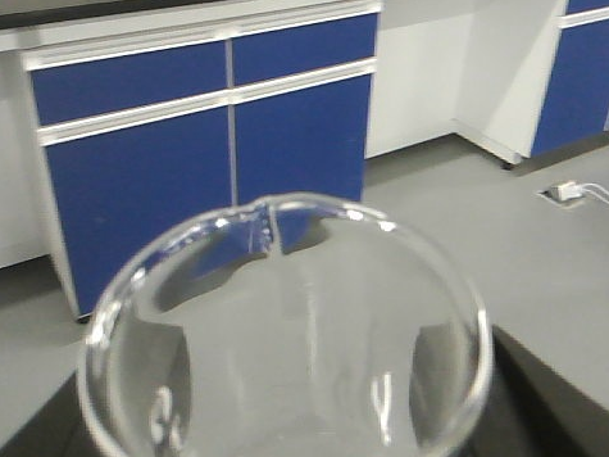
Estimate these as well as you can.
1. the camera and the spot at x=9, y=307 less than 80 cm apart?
No.
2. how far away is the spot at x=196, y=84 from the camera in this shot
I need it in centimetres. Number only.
130.0
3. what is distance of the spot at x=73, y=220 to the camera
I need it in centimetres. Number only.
128.8
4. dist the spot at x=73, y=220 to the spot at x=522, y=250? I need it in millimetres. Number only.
1210
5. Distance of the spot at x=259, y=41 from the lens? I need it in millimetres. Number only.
1349
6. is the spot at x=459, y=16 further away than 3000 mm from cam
No.
